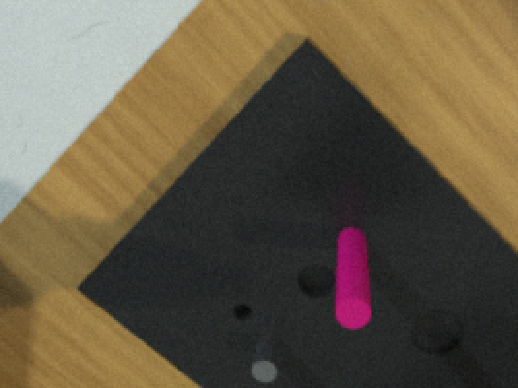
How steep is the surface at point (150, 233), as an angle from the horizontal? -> Approximately 0 deg.
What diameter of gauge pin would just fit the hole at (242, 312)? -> Approximately 0.8 cm.
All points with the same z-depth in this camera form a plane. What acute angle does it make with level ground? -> Approximately 21 deg.
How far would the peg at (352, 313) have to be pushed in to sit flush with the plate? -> Approximately 5.7 cm.
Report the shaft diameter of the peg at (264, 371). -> Approximately 1.1 cm.
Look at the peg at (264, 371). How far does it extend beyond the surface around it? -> Approximately 2.0 cm.
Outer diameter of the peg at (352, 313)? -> Approximately 1.1 cm.
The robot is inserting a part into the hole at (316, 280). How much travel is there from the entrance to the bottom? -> Approximately 0.7 cm.
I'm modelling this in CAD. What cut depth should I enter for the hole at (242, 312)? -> Approximately 0.8 cm.
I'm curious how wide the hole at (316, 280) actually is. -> Approximately 1.6 cm.
